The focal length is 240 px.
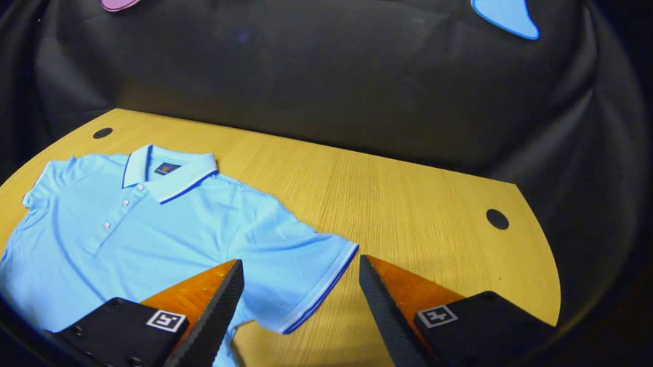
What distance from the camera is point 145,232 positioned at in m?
0.22

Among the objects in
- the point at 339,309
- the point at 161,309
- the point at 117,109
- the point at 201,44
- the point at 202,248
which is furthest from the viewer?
the point at 117,109

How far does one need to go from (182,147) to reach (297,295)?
0.36 meters

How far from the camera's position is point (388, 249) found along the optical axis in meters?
0.27

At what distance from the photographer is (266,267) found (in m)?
0.23

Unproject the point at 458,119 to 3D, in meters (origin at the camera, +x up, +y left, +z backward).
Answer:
(0.129, -0.257, -0.378)

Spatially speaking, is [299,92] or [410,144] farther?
[410,144]

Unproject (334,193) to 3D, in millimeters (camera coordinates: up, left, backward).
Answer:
(-17, -12, -340)

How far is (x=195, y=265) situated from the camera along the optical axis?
0.21 meters

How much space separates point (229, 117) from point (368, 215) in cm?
34.5

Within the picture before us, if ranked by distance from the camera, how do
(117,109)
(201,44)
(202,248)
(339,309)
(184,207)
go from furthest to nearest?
(117,109), (201,44), (184,207), (202,248), (339,309)

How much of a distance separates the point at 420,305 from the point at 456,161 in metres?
0.45

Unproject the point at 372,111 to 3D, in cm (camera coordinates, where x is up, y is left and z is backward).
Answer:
(14.4, -8.5, -39.3)

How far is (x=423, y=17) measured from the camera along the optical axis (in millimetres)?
257

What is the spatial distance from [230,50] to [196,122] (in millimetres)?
218

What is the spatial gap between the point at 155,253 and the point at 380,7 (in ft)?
1.62

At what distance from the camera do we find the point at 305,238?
265 mm

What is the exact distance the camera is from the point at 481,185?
413 mm

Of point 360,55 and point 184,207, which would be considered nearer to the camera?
point 184,207

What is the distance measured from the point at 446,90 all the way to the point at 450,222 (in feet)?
0.83

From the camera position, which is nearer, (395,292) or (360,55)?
(395,292)

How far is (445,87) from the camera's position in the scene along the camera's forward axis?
0.34m

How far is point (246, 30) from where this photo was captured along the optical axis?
29.4 cm
